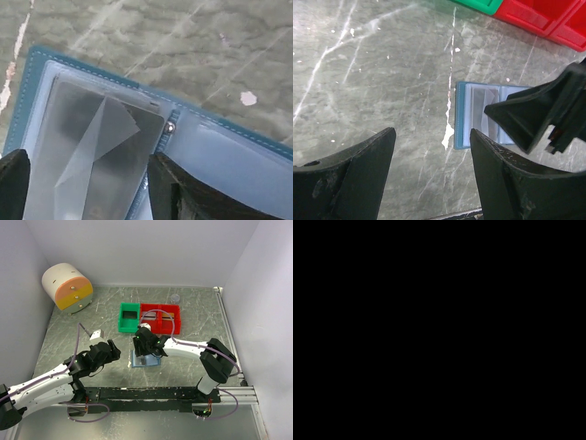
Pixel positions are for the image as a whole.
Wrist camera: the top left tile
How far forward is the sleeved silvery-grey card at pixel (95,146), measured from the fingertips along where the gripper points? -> About 2 cm.
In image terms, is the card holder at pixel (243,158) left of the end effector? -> nope
